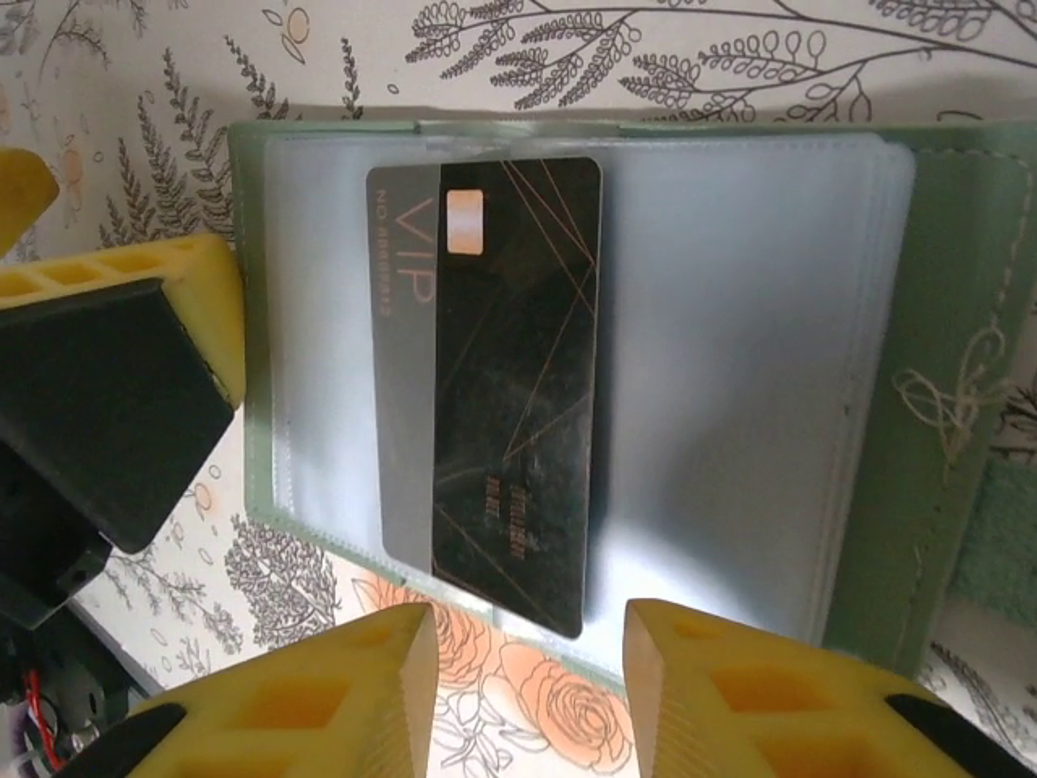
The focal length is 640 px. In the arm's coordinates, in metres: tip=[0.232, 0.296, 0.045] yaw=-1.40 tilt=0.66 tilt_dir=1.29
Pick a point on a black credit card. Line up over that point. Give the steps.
Black credit card: pixel (488, 368)
Going straight down, the gripper lands at: (613, 562)
Error right in the image ≈ -0.022 m
Error up in the image ≈ 0.035 m
Image right, in the arm's axes = (cos(yaw), sin(yaw)) = (cos(-1.40), sin(-1.40)) = (0.170, -0.985)
Image up, in the arm's axes = (-sin(yaw), cos(yaw)) = (0.985, 0.170)
Move = error right × image right + error up × image up = -0.022 × (0.170, -0.985) + 0.035 × (0.985, 0.170) = (0.031, 0.028) m
New position = tip + move = (0.232, 0.296) + (0.031, 0.028) = (0.263, 0.324) m
Distance to move = √(0.031² + 0.028²) = 0.042 m
Lined up already (within 0.02 m)? 0.042 ≥ 0.02, so no
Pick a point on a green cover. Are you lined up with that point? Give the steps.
Green cover: pixel (966, 274)
Going straight down, the gripper lands at: (613, 562)
Error right in the image ≈ 0.049 m
Error up in the image ≈ 0.050 m
Image right, in the arm's axes = (cos(yaw), sin(yaw)) = (cos(-1.40), sin(-1.40)) = (0.170, -0.985)
Image up, in the arm's axes = (-sin(yaw), cos(yaw)) = (0.985, 0.170)
Move = error right × image right + error up × image up = 0.049 × (0.170, -0.985) + 0.050 × (0.985, 0.170) = (0.058, -0.040) m
New position = tip + move = (0.232, 0.296) + (0.058, -0.040) = (0.290, 0.256) m
Distance to move = √(0.058² + (-0.040)²) = 0.070 m
Lined up (within 0.02 m)? 0.070 ≥ 0.02, so no
